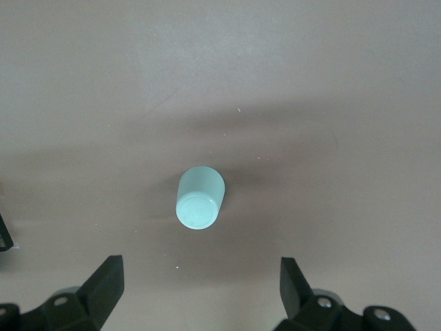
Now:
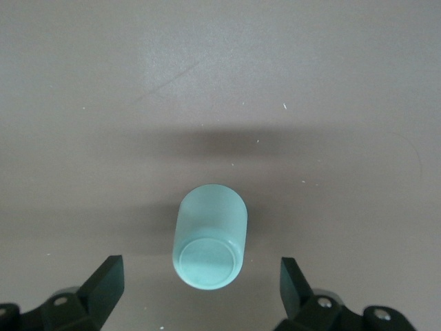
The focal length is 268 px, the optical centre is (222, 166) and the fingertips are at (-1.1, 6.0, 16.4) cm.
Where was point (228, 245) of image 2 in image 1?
[208, 201]
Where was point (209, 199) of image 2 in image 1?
[197, 176]
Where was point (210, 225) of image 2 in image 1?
[197, 190]
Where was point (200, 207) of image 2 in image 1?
[191, 180]
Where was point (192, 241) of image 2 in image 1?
[187, 200]
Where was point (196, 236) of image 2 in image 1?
[189, 197]
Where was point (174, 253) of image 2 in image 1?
[177, 208]
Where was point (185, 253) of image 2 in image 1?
[183, 207]
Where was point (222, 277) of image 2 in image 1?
[207, 220]
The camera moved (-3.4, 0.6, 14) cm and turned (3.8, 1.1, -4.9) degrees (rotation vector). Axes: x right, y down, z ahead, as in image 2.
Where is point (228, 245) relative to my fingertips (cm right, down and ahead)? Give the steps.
Match in image 1: (208, 201)
Lens distortion: small
Corrected for the turn = (208, 201) rotated by (-3.8, -1.1, 4.9) degrees = (199, 218)
Parallax in x = 199 - 228 = -29 px
Pixels from centre = 199 - 222 = -23 px
Depth = (focal length × move right - pixels from centre × move ahead) / parallax = (268 × (-3.4) - (-23) × 14) / (-29) = (-911.2 - (-322)) / (-29) = -589.2 / (-29) = 20.3 cm
Right of the camera = (x - centre x) × depth / focal length = (228 - 222) × 20.3 / 268 = 0.5 cm
Down from the camera = (y - centre y) × depth / focal length = (245 - 166) × 20.3 / 268 = 6.0 cm
From the fingertips = (right, down, depth) - fingertips = (0.5, 6.0, 20.3) - (-1.1, 6.0, 16.4) = (1.6, 0.0, 3.9) cm
Between the fingers? no
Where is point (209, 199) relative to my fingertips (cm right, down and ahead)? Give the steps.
Match in image 1: (197, 176)
Lens distortion: small
Corrected for the turn = (197, 176) rotated by (-3.8, -1.1, 4.9) degrees = (190, 191)
Parallax in x = 190 - 209 = -19 px
Pixels from centre = 190 - 222 = -32 px
Depth = (focal length × move right - pixels from centre × move ahead) / parallax = (268 × (-3.4) - (-32) × 14) / (-19) = (-911.2 - (-448)) / (-19) = -463.2 / (-19) = 24.4 cm
Right of the camera = (x - centre x) × depth / focal length = (209 - 222) × 24.4 / 268 = -1.2 cm
Down from the camera = (y - centre y) × depth / focal length = (199 - 166) × 24.4 / 268 = 3.0 cm
From the fingertips = (right, down, depth) - fingertips = (-1.2, 3.0, 24.4) - (-1.1, 6.0, 16.4) = (-0.1, -3.0, 8.0) cm
Between the fingers? no
